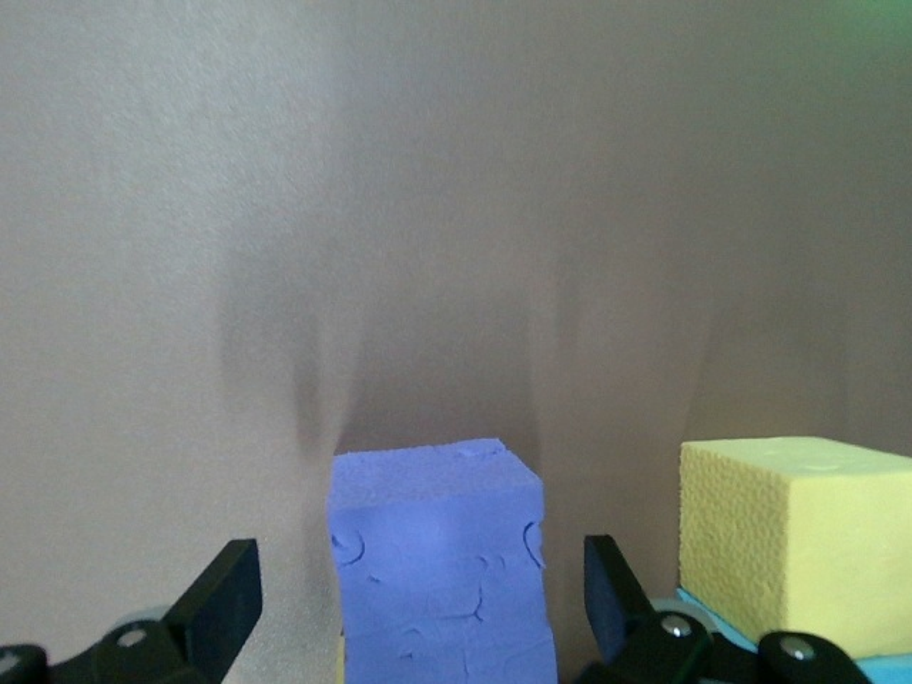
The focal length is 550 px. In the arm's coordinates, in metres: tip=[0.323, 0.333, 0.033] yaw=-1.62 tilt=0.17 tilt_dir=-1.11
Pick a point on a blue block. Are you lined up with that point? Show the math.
Blue block: at (435, 533)
Spot straight below the gripper: (422, 545)
Error right in the picture ≈ 0.000 m
Error up in the picture ≈ 0.013 m
Picture right, in the arm's axes = (cos(yaw), sin(yaw)) = (cos(-1.62), sin(-1.62)) = (-0.049, -0.999)
Picture up, in the arm's axes = (-sin(yaw), cos(yaw)) = (0.999, -0.049)
Move = error right × picture right + error up × picture up = 0.000 × (-0.049, -0.999) + 0.013 × (0.999, -0.049) = (0.013, -0.001) m
New position = tip + move = (0.323, 0.333) + (0.013, -0.001) = (0.336, 0.332) m
Length of the move = √(0.013² + (-0.001)²) = 0.013 m
Lined up (within 0.02 m)? 0.013 < 0.02, so yes
